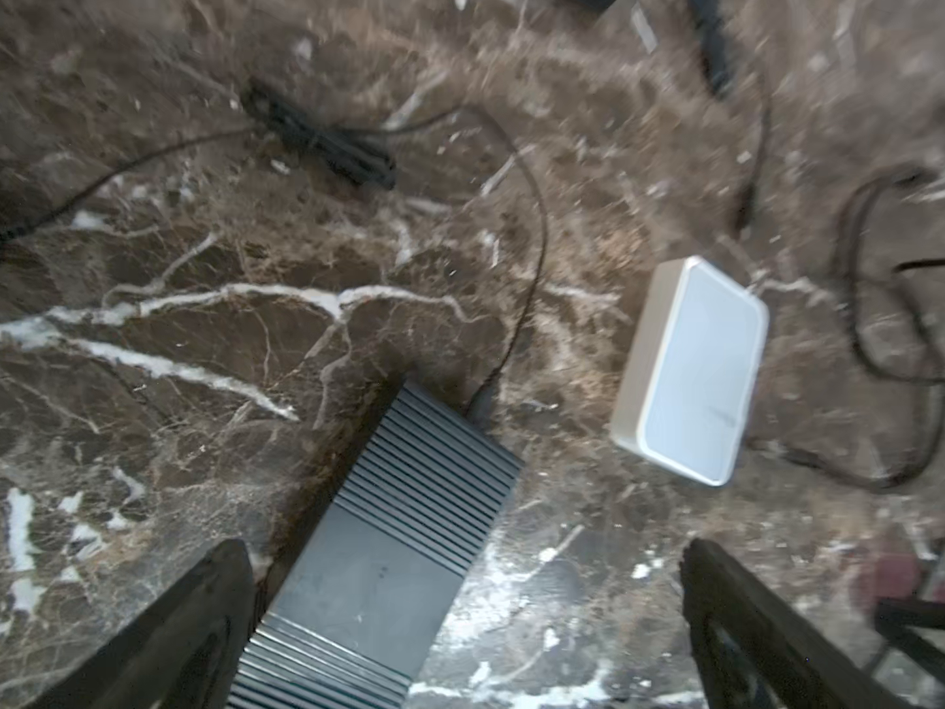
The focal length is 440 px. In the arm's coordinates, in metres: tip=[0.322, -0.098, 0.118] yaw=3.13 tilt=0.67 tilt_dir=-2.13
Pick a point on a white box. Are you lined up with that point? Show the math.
White box: at (684, 400)
Where the gripper would land if it went straight down: (379, 476)
Gap right in the image ≈ 0.161 m
Gap up in the image ≈ 0.023 m
Image right, in the arm's axes = (cos(yaw), sin(yaw)) = (cos(3.13), sin(3.13)) = (-1.000, 0.012)
Image up, in the arm's axes = (-sin(yaw), cos(yaw)) = (-0.012, -1.000)
Move = gap right * image right + gap up * image up = 0.161 * (-1.000, 0.012) + 0.023 * (-0.012, -1.000) = (-0.161, -0.021) m
Target = tip + move = (0.322, -0.098) + (-0.161, -0.021) = (0.161, -0.119) m
Length of the move = sqrt((-0.161)^2 + (-0.021)^2) = 0.162 m
Lined up (within 0.02 m)? 0.162 >= 0.02, so no
